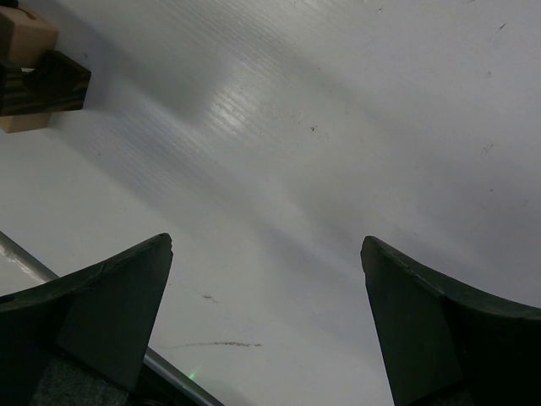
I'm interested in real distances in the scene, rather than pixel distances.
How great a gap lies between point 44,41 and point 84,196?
113 millimetres

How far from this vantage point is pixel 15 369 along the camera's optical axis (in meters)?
0.064

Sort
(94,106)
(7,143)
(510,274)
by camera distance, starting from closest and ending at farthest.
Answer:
(510,274) < (94,106) < (7,143)

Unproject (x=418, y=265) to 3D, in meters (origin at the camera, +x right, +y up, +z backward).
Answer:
(0.045, -0.021, -0.107)

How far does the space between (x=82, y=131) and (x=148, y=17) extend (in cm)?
9.9

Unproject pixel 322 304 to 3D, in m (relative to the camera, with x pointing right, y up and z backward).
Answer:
(0.032, -0.074, -0.239)

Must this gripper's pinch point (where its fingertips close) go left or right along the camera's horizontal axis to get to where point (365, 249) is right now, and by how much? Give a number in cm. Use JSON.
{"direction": "right", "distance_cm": 4.4}

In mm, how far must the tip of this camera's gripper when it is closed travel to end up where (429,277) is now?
73

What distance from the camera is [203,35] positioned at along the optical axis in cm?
20.0

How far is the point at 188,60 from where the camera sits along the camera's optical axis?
8.14 inches

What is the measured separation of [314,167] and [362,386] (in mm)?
174

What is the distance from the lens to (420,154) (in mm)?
189

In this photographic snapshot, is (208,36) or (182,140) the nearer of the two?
(208,36)

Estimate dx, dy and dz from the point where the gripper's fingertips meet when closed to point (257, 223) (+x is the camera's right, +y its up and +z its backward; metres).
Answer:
(-0.009, 0.003, -0.082)

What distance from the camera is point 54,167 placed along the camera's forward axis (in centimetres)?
26.4

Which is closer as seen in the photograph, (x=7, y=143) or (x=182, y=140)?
(x=182, y=140)

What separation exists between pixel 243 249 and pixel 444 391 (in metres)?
0.178

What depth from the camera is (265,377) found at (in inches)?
10.90

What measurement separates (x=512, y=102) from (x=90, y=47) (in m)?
0.259

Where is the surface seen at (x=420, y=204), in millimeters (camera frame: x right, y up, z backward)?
(85, -2, -198)

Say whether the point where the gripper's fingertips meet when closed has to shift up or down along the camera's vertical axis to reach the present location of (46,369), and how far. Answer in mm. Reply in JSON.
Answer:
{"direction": "down", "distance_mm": 18}

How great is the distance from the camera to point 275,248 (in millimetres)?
234

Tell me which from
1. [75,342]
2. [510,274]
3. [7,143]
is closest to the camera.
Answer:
[75,342]

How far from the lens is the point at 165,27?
20.4 centimetres

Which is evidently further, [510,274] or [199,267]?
[199,267]

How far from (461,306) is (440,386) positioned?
21 mm

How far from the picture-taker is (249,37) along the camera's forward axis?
0.193m
